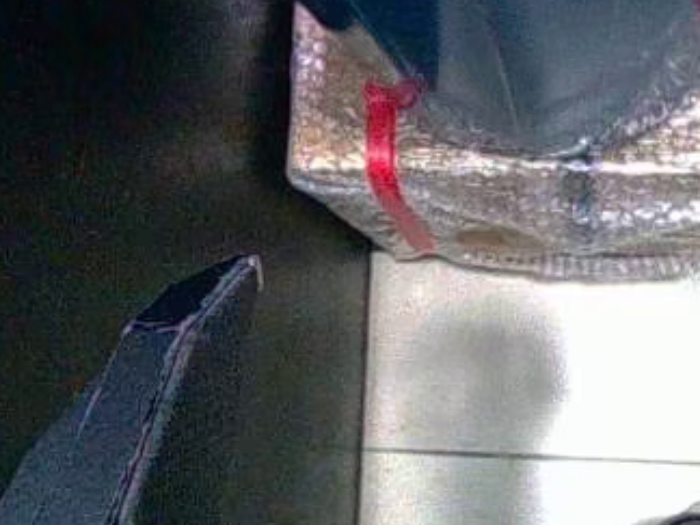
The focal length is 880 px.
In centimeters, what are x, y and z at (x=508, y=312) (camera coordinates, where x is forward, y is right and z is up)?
(70.9, 12.8, -3.9)

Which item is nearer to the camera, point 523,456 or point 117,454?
point 117,454

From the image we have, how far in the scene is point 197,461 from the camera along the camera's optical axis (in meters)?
0.09

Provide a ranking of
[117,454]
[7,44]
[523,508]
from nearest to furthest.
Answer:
1. [117,454]
2. [7,44]
3. [523,508]

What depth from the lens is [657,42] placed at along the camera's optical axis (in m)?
0.32

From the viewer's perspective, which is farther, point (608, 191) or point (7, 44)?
point (608, 191)

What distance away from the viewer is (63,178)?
31.4cm

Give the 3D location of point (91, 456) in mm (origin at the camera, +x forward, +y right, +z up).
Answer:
(77, -21, -16)

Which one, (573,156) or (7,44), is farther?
(573,156)

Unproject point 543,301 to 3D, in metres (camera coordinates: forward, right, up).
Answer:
(0.703, 0.155, -0.031)

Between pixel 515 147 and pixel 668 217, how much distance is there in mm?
94

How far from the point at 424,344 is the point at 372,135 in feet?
0.91

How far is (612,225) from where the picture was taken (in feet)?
1.58

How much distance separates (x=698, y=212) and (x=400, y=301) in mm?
311

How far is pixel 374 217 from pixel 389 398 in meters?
0.21

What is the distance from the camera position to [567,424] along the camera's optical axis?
69.0 cm

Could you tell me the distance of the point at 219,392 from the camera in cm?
9.9

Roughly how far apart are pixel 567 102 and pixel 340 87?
0.16m

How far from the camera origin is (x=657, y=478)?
67.0 centimetres

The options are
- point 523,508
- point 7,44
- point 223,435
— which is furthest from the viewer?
point 523,508

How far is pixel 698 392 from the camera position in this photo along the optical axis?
0.67m

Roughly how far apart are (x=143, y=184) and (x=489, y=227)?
0.23 meters

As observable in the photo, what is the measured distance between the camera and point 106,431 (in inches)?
3.13
